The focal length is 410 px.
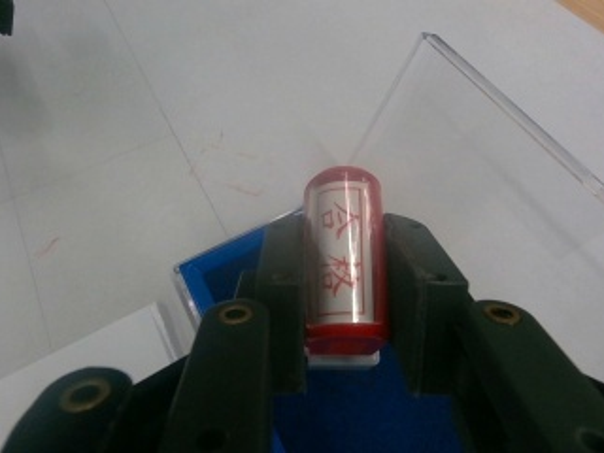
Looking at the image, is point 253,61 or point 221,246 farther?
point 253,61

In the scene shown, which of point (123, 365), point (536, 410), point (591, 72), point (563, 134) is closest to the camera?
point (536, 410)

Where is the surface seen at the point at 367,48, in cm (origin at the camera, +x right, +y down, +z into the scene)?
(4.4, -12.1, 27.7)

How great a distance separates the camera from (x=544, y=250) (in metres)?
0.20

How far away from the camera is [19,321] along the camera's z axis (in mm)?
186

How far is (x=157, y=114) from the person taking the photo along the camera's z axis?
248mm

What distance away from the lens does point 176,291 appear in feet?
0.63

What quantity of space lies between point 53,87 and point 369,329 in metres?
0.27

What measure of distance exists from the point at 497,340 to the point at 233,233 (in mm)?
159

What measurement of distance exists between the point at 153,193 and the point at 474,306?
18.7cm

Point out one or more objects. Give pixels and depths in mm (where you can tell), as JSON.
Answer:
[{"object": "clear lid", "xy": [493, 189]}, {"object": "red stamp", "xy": [342, 250], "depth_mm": 95}]

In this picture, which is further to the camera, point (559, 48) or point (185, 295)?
point (559, 48)

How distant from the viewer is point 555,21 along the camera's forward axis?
29.1 centimetres

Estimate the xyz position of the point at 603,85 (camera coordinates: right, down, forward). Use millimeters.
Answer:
(193, -90, 258)

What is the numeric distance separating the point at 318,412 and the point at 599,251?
6.27 inches

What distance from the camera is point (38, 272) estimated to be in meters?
0.20

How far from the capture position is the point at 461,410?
73mm

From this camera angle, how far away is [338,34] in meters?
0.28
